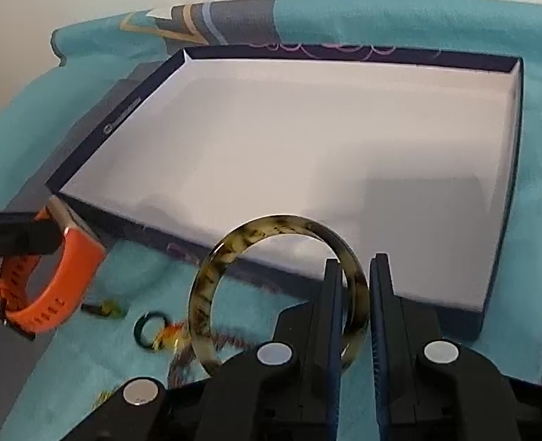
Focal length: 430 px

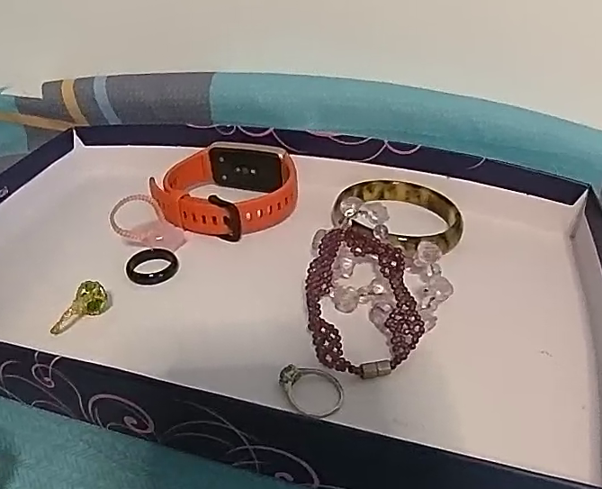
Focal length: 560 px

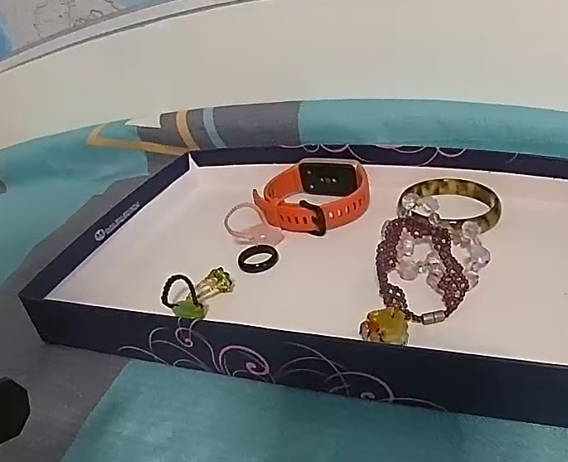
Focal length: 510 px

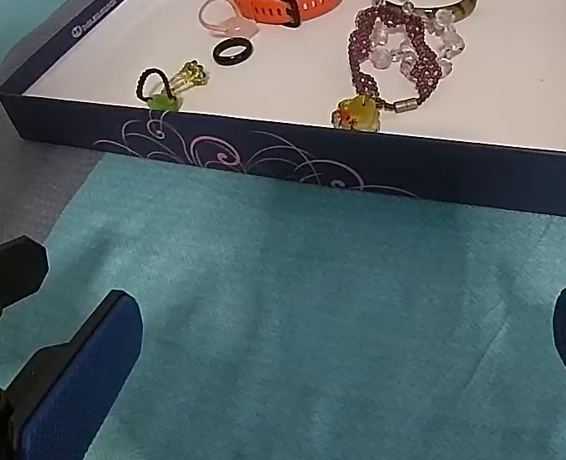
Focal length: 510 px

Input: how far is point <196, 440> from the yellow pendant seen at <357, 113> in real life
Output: approx. 13.8cm
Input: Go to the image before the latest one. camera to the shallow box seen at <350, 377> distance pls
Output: approx. 18.0cm
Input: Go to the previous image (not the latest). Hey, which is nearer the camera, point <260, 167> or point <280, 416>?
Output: point <280, 416>
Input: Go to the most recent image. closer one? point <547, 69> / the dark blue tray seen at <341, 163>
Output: the dark blue tray seen at <341, 163>
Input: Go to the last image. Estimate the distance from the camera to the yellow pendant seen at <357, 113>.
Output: approx. 20.1cm
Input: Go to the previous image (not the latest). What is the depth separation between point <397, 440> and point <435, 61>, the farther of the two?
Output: approx. 20.0cm
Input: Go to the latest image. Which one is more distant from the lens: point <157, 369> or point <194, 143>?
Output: point <194, 143>
